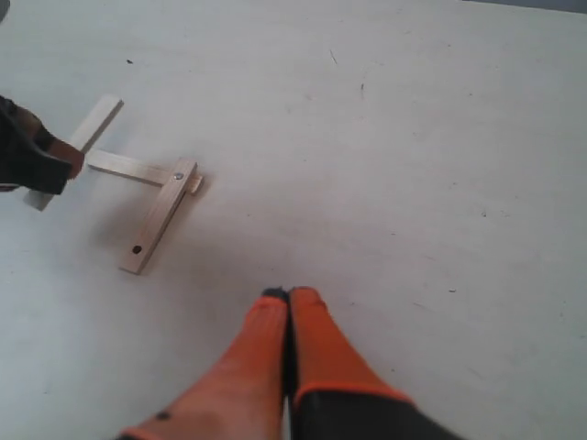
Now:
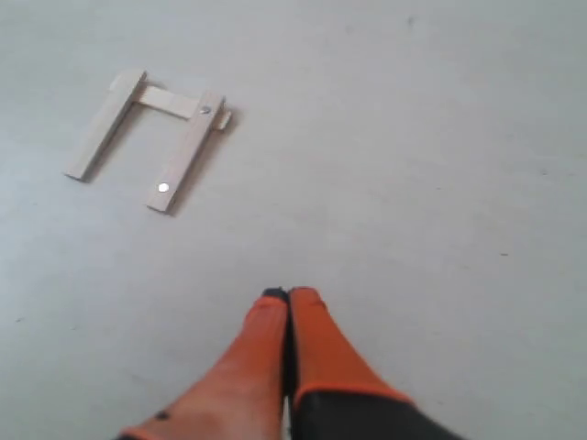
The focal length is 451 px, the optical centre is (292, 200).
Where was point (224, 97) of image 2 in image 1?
[196, 163]
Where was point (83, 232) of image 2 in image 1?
[58, 298]
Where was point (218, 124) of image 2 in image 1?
[190, 188]
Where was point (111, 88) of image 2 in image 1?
[88, 161]
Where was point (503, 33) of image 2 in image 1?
[445, 96]
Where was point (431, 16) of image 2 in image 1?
[380, 85]
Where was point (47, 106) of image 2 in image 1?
hidden
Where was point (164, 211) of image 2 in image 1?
[137, 272]
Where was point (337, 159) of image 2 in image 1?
[302, 215]
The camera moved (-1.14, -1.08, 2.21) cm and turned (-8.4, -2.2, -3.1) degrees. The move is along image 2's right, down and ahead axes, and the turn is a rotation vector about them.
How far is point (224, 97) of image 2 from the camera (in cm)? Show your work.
Match in image 1: (196, 163)
Lens distortion: small
Without the rotation = (196, 163) rotated by (8.4, 2.2, 3.1) degrees = (216, 91)
Shift in x = 216 - 224 = -8 px, too small to triangulate
Depth ≈ 37.3 cm
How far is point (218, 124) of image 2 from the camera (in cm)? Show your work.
Match in image 1: (190, 188)
Lens distortion: small
Without the rotation = (190, 188) rotated by (8.4, 2.2, 3.1) degrees = (209, 116)
Shift in x = 209 - 218 = -9 px, too small to triangulate
Depth ≈ 36.9 cm
